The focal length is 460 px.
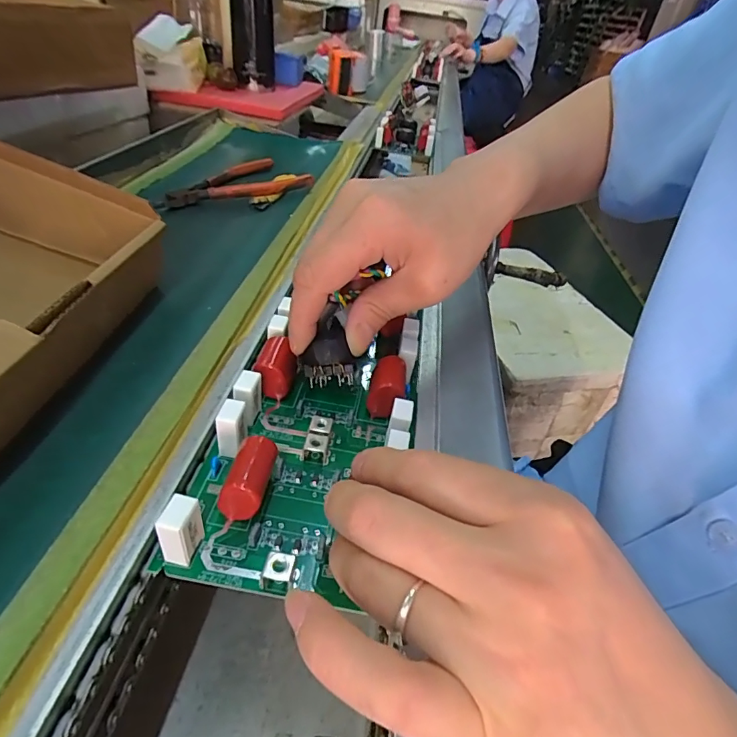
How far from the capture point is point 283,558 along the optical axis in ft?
0.55

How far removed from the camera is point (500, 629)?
0.11 metres

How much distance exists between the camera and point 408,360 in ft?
0.83

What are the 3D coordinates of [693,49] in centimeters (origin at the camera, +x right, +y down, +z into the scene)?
(17.5, -17.1, 24.6)

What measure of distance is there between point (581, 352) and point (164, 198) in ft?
2.18

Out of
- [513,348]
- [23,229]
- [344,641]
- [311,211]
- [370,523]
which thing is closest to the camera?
[344,641]

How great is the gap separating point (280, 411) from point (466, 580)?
0.469ft

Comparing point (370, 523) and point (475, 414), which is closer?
point (370, 523)

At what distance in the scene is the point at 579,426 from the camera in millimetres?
804

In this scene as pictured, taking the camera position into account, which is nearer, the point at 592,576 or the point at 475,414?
the point at 592,576

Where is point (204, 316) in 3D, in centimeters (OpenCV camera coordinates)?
(-10.0, -3.2, 27.9)

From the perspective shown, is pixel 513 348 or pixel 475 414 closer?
pixel 475 414

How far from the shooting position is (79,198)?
27.4 cm

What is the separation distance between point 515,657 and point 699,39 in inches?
12.38

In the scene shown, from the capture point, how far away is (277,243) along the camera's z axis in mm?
350

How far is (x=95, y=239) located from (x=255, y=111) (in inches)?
18.95

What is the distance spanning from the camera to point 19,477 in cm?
18.0

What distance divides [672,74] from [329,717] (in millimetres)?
387

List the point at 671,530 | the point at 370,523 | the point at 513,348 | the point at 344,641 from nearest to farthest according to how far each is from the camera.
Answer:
1. the point at 344,641
2. the point at 370,523
3. the point at 671,530
4. the point at 513,348

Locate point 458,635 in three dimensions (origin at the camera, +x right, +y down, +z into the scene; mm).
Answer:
(22, 65, 111)

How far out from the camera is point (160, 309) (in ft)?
0.93

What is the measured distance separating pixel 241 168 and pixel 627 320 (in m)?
0.79

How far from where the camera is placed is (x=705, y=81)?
235mm
